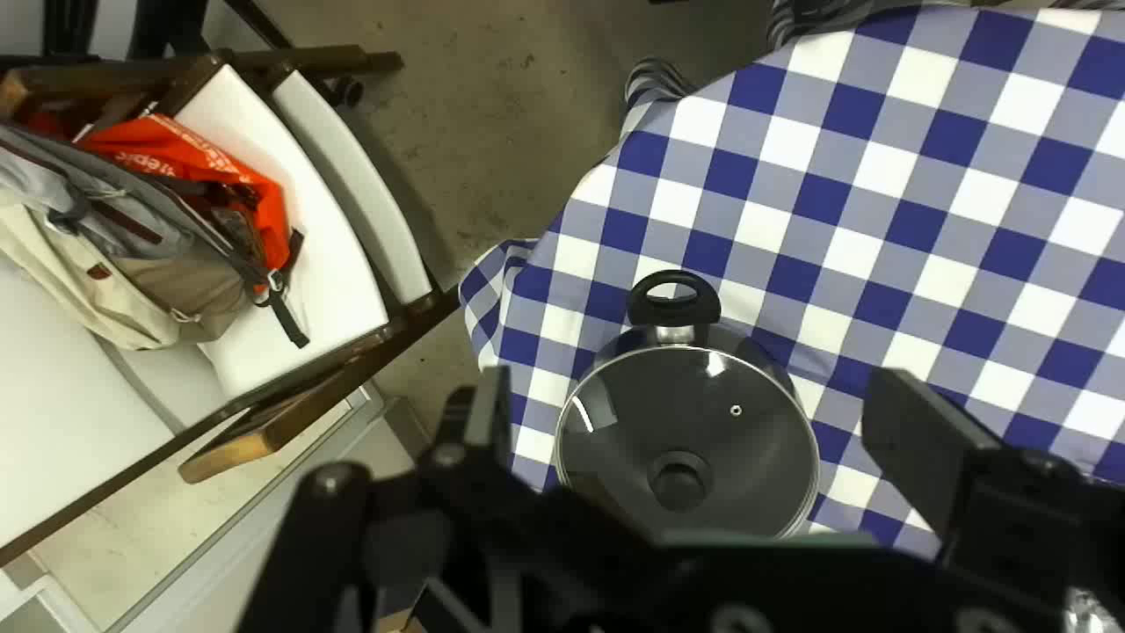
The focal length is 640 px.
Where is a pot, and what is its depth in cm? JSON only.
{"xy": [685, 449], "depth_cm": 60.3}
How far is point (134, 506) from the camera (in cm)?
219.3
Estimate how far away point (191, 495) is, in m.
2.12
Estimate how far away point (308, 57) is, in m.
1.15
